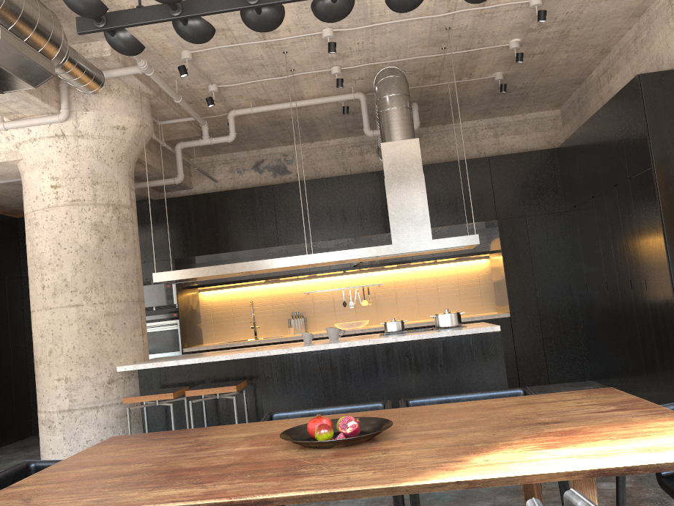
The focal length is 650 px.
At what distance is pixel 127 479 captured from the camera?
221 centimetres

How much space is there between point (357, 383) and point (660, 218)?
3.02 meters

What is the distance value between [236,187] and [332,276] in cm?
202

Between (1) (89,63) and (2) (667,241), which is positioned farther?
(2) (667,241)

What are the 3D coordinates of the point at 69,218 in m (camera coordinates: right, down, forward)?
(-2.52, -0.33, 6.09)

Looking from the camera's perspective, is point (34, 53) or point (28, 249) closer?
point (34, 53)

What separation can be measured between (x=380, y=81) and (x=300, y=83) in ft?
4.02

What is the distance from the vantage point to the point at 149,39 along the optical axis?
572 cm

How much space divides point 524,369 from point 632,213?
282 cm

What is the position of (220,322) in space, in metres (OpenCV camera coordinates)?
(-1.76, 1.04, 9.74)

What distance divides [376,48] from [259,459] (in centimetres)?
508

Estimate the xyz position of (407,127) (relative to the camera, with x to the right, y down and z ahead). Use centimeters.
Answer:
(68, -122, 629)

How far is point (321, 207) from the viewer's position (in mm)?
8727

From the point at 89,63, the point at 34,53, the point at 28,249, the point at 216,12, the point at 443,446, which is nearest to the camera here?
the point at 443,446

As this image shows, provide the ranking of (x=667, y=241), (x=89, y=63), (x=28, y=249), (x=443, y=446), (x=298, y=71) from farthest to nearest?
1. (x=298, y=71)
2. (x=28, y=249)
3. (x=667, y=241)
4. (x=89, y=63)
5. (x=443, y=446)

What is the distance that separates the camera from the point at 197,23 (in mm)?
2748

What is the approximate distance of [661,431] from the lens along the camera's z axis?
6.82 feet

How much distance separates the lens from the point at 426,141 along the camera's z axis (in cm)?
972

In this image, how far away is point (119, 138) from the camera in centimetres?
636

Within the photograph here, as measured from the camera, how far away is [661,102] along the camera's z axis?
18.9ft

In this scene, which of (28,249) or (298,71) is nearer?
(28,249)

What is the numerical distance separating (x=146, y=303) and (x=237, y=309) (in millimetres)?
1440

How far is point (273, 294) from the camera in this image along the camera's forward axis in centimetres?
971
